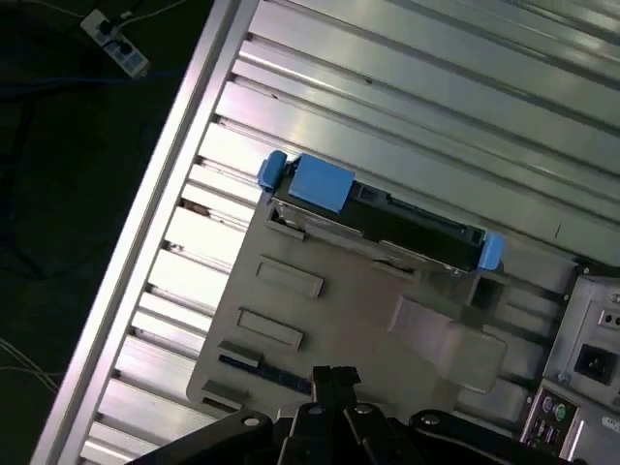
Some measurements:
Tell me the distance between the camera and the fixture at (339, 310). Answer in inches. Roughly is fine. About 13 in.
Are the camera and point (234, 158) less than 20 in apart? Yes.
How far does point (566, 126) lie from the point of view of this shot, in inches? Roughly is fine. About 13 in from the camera.
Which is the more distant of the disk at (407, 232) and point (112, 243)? It's point (112, 243).
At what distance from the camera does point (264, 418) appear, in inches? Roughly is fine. About 4 in.
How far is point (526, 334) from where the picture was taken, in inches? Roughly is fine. That's 13 in.
